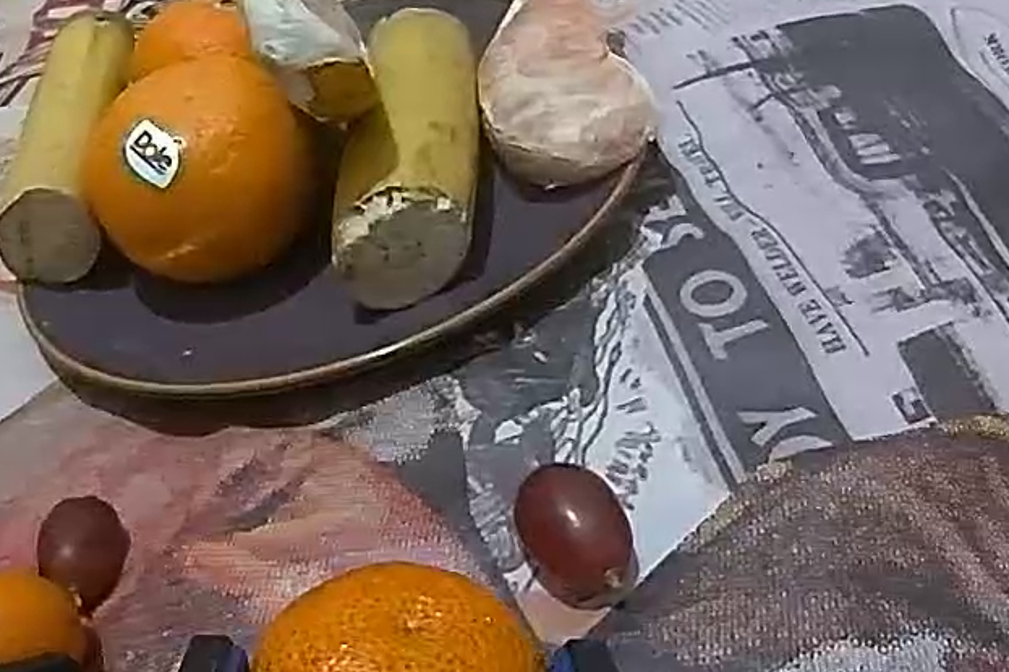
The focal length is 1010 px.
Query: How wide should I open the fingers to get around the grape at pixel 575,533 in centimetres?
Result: 2.0cm.
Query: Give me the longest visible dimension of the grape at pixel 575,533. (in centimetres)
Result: 2.8cm.
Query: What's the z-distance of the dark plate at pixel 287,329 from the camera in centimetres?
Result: 26.2cm.
